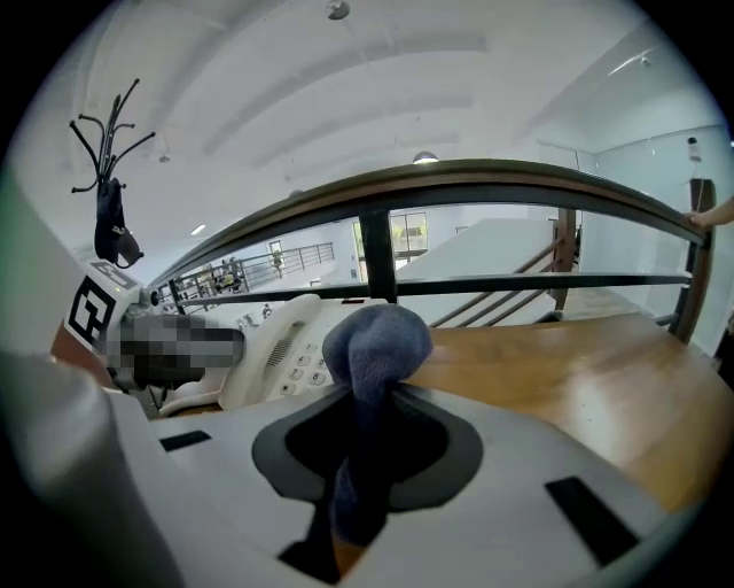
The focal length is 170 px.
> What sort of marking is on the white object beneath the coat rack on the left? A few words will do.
Bold black square-shaped marker pattern
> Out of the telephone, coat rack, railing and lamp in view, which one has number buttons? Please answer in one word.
Telephone
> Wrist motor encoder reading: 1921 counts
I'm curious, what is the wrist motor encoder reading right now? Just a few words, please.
1921 counts
> how far away is the dark railing at (481,182) from pixel (465,254)
[m] Leave out the unit.
1.790
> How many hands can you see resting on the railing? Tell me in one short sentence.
There is one hand on the railing.
